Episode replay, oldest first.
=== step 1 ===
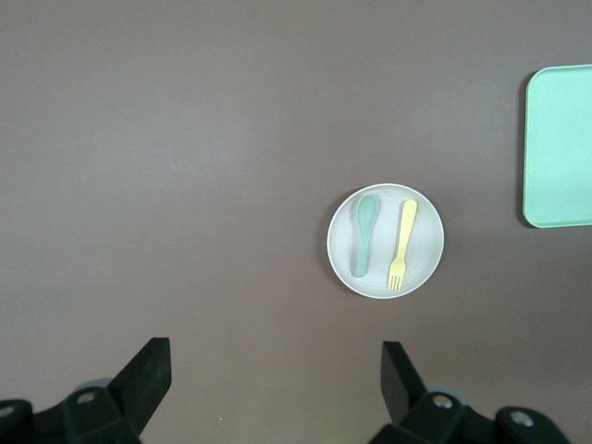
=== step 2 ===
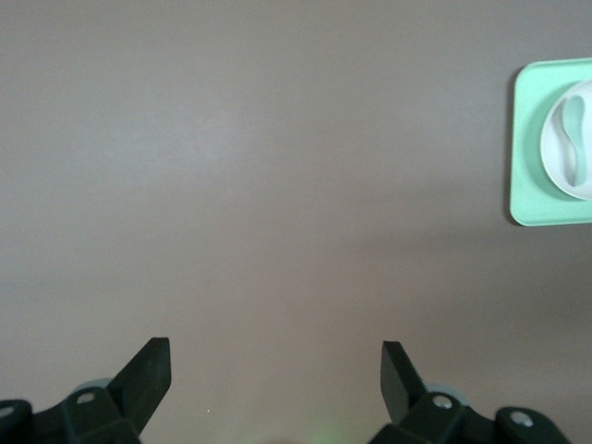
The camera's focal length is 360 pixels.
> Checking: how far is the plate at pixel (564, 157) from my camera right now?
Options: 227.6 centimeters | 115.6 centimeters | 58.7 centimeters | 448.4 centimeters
58.7 centimeters
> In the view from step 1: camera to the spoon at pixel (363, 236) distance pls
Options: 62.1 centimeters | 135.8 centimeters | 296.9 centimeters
62.1 centimeters
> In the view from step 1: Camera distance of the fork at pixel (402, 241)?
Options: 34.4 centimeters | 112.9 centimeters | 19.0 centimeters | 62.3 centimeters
62.3 centimeters
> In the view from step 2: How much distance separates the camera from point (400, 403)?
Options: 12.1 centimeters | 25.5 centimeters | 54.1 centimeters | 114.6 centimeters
12.1 centimeters
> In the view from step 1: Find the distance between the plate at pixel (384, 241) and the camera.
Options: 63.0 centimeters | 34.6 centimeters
63.0 centimeters
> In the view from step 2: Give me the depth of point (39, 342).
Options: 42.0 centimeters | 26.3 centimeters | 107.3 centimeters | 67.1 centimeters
67.1 centimeters
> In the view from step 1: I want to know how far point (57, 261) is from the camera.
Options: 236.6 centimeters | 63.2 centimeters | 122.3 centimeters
63.2 centimeters
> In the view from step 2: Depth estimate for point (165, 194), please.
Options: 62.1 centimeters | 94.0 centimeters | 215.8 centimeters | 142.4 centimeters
62.1 centimeters
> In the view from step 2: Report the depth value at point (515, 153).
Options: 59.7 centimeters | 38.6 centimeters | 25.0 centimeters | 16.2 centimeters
59.7 centimeters
